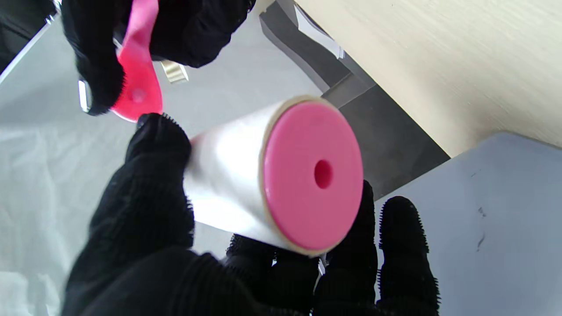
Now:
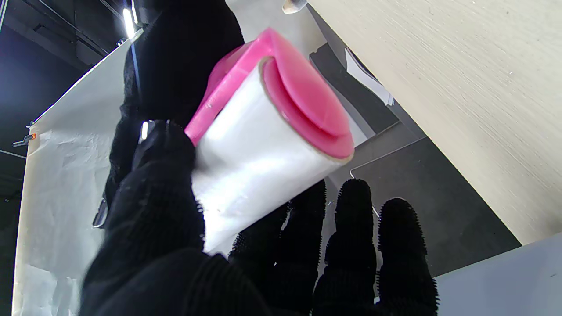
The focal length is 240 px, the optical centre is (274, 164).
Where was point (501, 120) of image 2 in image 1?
[427, 48]
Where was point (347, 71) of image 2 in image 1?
[299, 29]
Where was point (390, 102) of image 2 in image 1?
[342, 55]
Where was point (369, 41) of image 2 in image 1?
out of view
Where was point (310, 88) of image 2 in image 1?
moved
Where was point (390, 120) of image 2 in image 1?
[342, 72]
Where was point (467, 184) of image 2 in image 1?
[413, 124]
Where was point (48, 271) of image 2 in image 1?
[16, 272]
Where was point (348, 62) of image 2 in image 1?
[299, 21]
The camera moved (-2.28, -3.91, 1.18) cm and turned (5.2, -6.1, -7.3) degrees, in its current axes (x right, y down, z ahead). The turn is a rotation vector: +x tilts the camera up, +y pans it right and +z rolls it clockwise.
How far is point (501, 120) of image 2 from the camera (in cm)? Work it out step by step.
In image 1: (427, 48)
Lens distortion: small
Corrected for the turn = (427, 48) rotated by (-5.2, 6.1, 7.3) degrees = (472, 88)
Shift in y = 88 - 120 = -32 px
Pixels from centre = 88 - 164 = -76 px
Depth = (focal length * move down - pixels from centre * move ahead) / shift = (240 * (-3.91) - (-76) * 1.18) / (-32) = (-938.4 - (-89.68)) / (-32) = -848.72 / (-32) = 26.5 cm
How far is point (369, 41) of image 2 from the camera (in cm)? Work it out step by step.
In image 1: out of view, so can't triangulate
Estimated depth ~ 45.1 cm
